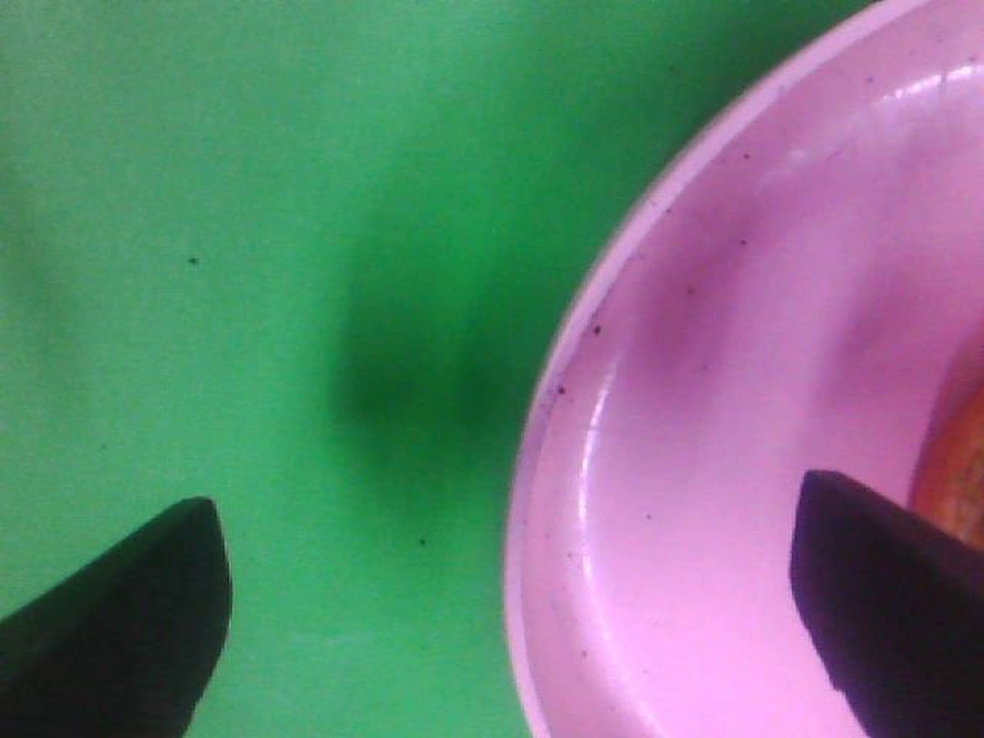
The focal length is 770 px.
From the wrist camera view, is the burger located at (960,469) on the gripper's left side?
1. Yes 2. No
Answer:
2.
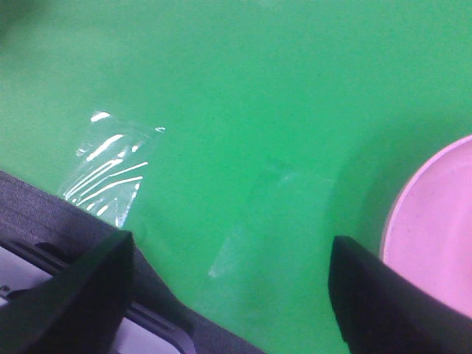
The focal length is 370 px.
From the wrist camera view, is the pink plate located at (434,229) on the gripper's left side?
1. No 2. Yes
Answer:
1.
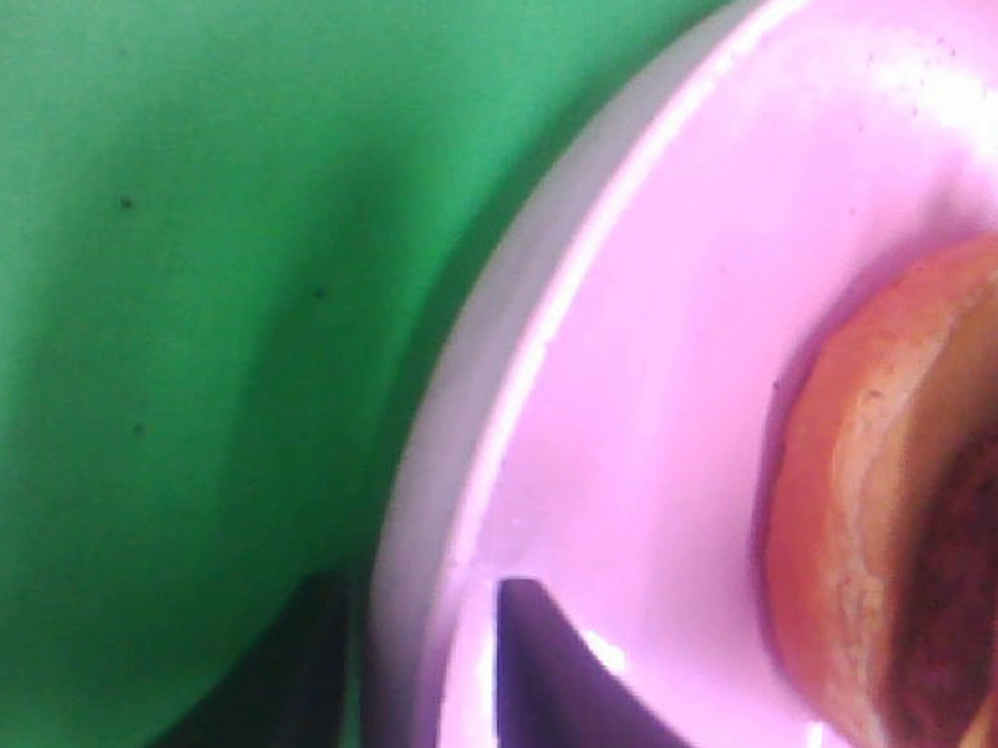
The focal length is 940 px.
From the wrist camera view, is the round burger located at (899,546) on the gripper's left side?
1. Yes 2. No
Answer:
2.
